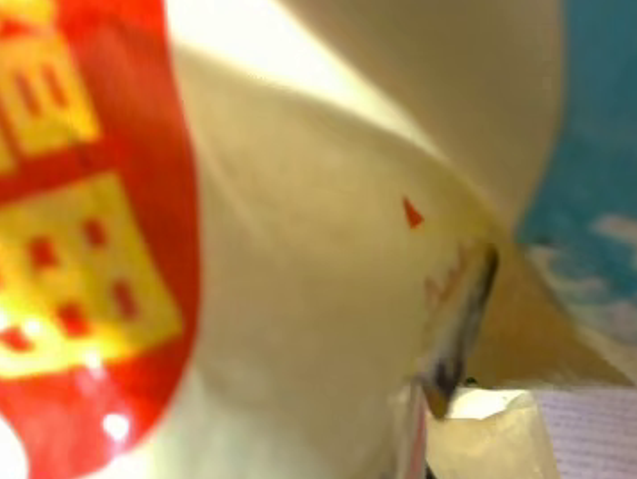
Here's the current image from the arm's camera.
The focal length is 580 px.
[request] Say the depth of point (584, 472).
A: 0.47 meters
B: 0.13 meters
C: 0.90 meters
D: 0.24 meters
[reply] D
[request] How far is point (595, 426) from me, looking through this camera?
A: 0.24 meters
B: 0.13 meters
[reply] A
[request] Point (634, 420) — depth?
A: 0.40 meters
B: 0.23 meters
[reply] B
